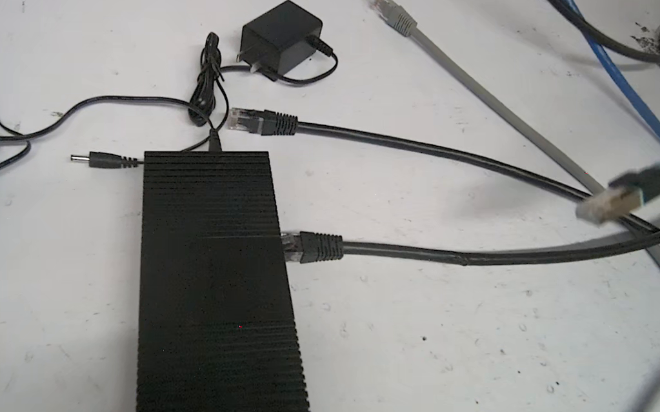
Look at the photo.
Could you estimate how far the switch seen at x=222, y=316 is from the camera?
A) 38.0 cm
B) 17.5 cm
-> B)
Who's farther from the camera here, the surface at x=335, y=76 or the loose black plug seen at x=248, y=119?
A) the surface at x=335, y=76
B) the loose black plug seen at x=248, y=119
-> A)
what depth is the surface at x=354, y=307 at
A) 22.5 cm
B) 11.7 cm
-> A)
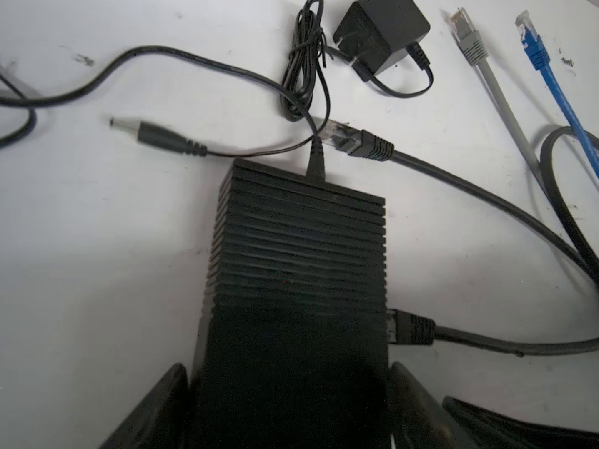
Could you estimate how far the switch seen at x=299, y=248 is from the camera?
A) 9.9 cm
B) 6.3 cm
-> A)
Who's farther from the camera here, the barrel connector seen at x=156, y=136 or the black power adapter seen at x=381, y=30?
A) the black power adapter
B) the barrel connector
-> A)
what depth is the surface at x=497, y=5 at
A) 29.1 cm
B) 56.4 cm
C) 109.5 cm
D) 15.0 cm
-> A)
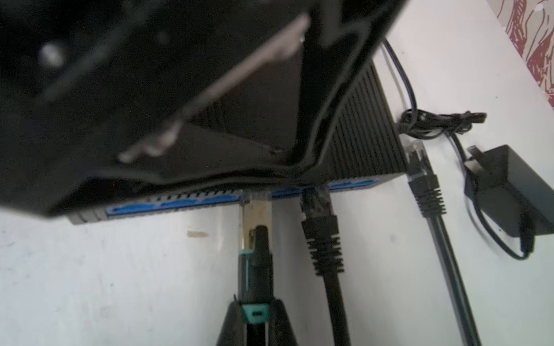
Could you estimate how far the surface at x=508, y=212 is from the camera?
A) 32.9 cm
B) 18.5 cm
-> B)
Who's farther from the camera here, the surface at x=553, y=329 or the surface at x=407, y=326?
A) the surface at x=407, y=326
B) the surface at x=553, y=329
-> B)
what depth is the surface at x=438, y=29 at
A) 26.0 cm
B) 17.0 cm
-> A)
